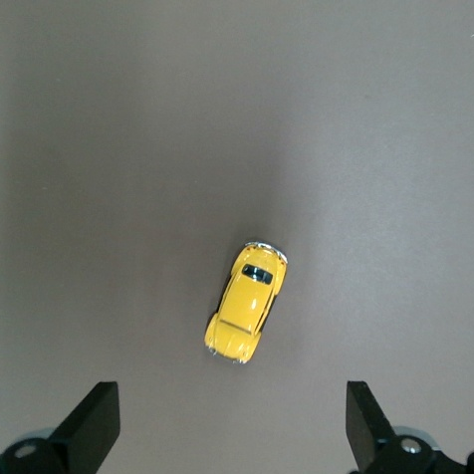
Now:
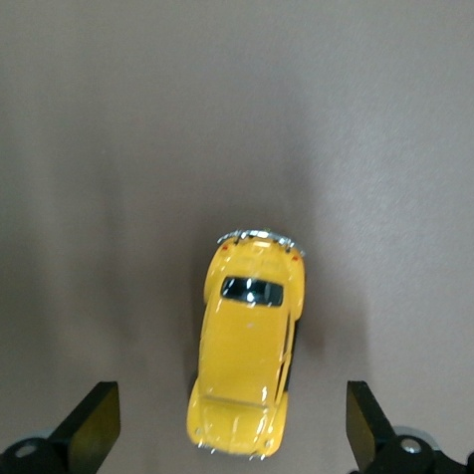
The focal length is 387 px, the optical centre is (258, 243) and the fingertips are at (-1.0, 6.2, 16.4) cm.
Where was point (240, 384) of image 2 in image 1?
[239, 318]
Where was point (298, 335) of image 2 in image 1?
[274, 302]
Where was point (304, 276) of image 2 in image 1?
[284, 273]
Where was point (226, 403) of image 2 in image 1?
[230, 326]
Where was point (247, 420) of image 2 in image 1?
[238, 338]
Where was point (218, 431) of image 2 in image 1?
[221, 341]
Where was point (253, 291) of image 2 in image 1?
[257, 274]
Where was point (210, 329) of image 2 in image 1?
[231, 289]
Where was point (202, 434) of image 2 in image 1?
[212, 341]
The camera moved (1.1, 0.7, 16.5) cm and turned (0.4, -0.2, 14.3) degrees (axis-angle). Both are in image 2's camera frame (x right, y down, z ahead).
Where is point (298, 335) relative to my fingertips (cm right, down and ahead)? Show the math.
In image 1: (274, 302)
Lens distortion: small
Without the rotation = (274, 302) rotated by (-0.4, 0.2, -14.3) degrees = (290, 299)
Parallax in y = 299 - 335 = -36 px
Pixels from centre = 299 - 243 = 56 px
Depth = (focal length · move down - pixels from centre · move ahead) / parallax = (387 · 0.7 - 56 · 16.5) / (-36) = (270.9 - 924) / (-36) = -653.1 / (-36) = 18.1 cm
Right of the camera = (x - centre x) · depth / focal length = (298 - 258) · 18.1 / 387 = 1.9 cm
Down from the camera = (y - centre y) · depth / focal length = (335 - 243) · 18.1 / 387 = 4.3 cm
Offset = (right, down, depth) - fingertips = (1.9, 4.3, 18.1) - (-1.0, 6.2, 16.4) = (2.9, -1.9, 1.7) cm
If I closed now, would that point be between the fingertips? no
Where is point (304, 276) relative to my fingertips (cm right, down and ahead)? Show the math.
In image 1: (284, 273)
Lens distortion: small, but the shift is too small to rely on once the turn is undone
Depth by eye ≈ 16.5 cm
Right of the camera = (x - centre x) · depth / focal length = (304 - 258) · 16.5 / 387 = 2.0 cm
Down from the camera = (y - centre y) · depth / focal length = (276 - 243) · 16.5 / 387 = 1.4 cm
Offset = (right, down, depth) - fingertips = (2.0, 1.4, 16.5) - (-1.0, 6.2, 16.4) = (3.0, -4.8, 0.1) cm
If I closed now, would that point be between the fingertips? no
